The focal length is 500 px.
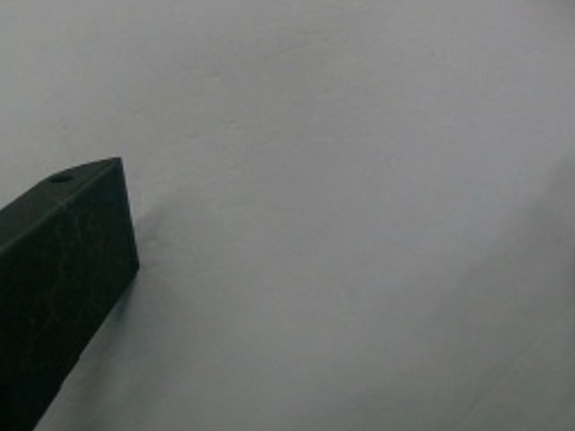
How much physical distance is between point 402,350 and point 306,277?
0.90 inches

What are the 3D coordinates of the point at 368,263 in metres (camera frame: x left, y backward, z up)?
(-0.016, -0.099, -0.010)

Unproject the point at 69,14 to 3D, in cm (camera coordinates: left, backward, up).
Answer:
(5.4, -12.7, 5.0)

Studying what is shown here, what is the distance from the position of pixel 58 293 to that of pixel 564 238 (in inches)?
3.64

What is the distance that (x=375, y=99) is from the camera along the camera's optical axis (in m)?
0.11

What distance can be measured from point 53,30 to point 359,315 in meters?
0.10

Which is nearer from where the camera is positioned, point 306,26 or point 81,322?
point 81,322

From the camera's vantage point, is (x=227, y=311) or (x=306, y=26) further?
(x=306, y=26)

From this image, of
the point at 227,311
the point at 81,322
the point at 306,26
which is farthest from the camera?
the point at 306,26

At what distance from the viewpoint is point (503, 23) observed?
0.389 ft

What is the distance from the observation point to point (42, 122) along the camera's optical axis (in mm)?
116

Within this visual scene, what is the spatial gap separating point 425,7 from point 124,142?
81mm

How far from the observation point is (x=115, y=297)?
87mm

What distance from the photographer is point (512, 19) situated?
0.12 meters

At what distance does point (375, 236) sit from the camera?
0.10 m

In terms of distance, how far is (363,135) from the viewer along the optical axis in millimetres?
109

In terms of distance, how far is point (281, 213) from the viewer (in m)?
0.10

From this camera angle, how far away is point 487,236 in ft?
0.32

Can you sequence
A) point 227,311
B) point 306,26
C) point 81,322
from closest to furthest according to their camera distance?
point 81,322, point 227,311, point 306,26

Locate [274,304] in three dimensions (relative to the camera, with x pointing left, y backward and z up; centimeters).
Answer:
(0.2, -9.7, -1.7)

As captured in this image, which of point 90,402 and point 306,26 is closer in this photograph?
point 90,402
